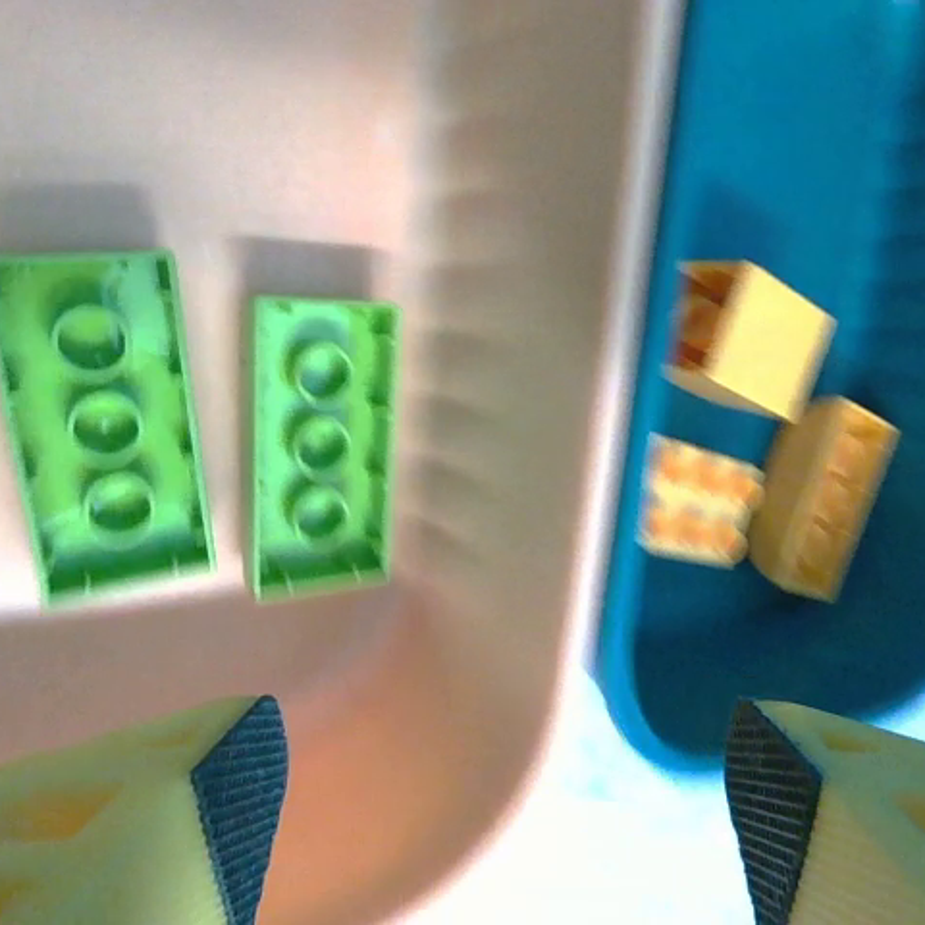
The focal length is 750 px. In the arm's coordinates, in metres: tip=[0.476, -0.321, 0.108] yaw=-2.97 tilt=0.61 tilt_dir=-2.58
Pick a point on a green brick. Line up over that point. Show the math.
Green brick: pixel (85, 326)
Going straight down, the gripper lands at: (287, 529)
Gap right in the image ≈ -0.035 m
Gap up in the image ≈ 0.047 m
Image right, in the arm's axes = (cos(yaw), sin(yaw)) = (cos(-2.97), sin(-2.97)) = (-0.985, -0.171)
Image up, in the arm's axes = (-sin(yaw), cos(yaw)) = (0.171, -0.985)
Move = gap right × image right + gap up × image up = -0.035 × (-0.985, -0.171) + 0.047 × (0.171, -0.985) = (0.043, -0.040) m
Target = tip + move = (0.476, -0.321) + (0.043, -0.040) = (0.519, -0.361) m
Length of the move = √(0.043² + (-0.040)²) = 0.059 m
Lined up to begin with (within 0.02 m)? 0.059 ≥ 0.02, so no
